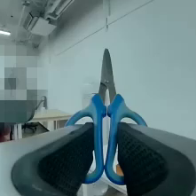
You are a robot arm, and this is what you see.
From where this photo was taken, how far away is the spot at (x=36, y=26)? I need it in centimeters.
301.9 cm.
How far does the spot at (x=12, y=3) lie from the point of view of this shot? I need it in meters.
2.580 m.
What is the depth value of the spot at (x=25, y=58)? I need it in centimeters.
467.4 cm.
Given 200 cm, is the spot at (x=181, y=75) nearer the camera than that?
Yes.
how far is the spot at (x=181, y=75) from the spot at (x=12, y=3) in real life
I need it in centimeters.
403.5 cm.
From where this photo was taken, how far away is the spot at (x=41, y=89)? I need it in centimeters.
448.0 cm.
